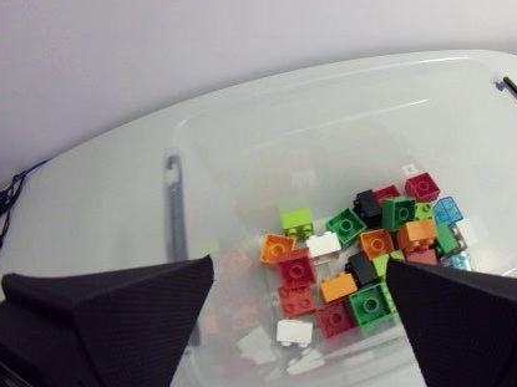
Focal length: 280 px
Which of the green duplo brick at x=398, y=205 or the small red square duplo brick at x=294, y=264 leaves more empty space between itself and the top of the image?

the small red square duplo brick

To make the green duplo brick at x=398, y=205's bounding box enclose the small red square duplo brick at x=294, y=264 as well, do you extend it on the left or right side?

left

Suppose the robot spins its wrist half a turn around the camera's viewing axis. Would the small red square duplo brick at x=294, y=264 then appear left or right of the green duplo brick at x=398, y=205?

right

